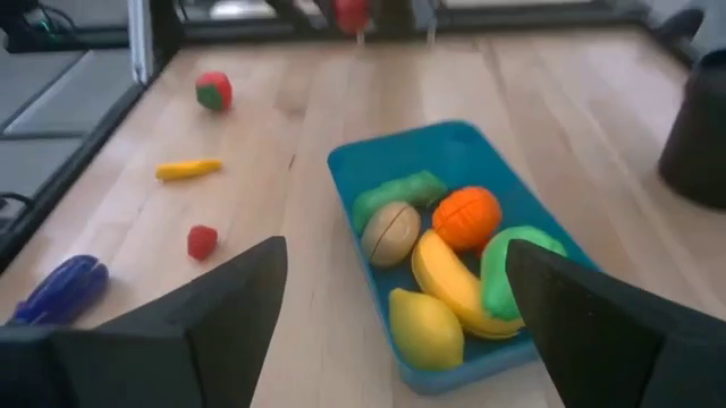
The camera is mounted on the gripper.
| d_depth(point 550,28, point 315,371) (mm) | 340 |
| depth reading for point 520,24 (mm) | 584 |
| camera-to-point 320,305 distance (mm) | 283 |
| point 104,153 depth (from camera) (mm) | 434 |
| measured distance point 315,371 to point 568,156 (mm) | 322 |
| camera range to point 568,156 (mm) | 382 |
